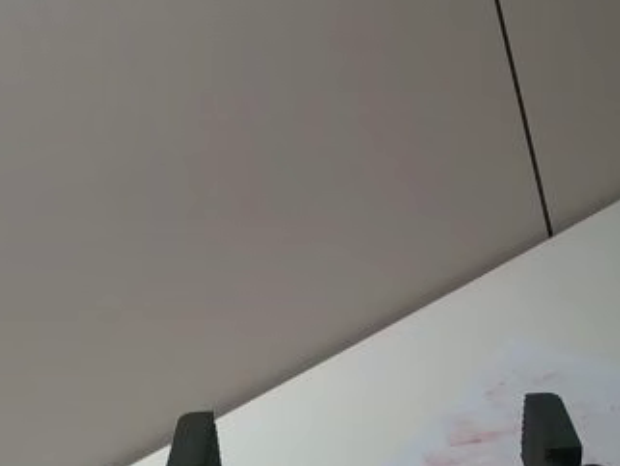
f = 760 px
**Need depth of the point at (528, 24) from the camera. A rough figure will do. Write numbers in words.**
fifty-seven centimetres

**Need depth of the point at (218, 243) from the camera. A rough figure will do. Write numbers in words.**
fifty centimetres

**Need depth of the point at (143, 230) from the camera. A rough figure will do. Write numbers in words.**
forty-seven centimetres

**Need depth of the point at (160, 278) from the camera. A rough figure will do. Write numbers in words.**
forty-eight centimetres

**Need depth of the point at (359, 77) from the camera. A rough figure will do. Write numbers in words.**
fifty-two centimetres

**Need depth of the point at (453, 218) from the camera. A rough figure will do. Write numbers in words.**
fifty-eight centimetres

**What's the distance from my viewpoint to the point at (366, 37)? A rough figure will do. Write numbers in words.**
fifty-two centimetres

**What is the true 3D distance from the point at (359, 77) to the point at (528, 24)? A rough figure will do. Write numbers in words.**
fifteen centimetres

